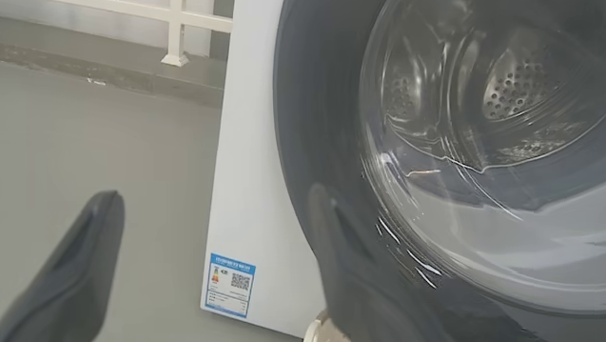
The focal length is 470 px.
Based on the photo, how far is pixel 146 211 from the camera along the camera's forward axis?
0.909 metres

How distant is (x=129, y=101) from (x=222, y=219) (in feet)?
2.697

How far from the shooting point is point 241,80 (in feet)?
1.700

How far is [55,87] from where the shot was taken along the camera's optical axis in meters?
1.281

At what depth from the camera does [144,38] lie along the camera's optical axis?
1.424 m

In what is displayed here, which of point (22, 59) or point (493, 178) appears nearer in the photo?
point (493, 178)

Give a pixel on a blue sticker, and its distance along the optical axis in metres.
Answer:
[230,285], 0.675 metres

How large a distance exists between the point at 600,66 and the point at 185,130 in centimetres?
91.6

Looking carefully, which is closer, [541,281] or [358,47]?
[358,47]

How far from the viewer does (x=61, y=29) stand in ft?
4.743

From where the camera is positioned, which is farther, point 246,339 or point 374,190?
point 246,339

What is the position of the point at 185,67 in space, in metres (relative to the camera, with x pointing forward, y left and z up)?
(1.369, 0.354, 0.310)

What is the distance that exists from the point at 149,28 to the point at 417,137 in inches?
43.98

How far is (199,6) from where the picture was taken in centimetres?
130.9

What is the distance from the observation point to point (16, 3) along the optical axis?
4.628 ft

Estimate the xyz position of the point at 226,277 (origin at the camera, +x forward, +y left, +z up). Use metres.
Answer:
(0.669, 0.107, -0.145)

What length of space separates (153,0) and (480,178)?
1.090 metres

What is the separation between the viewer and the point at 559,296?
0.592 m
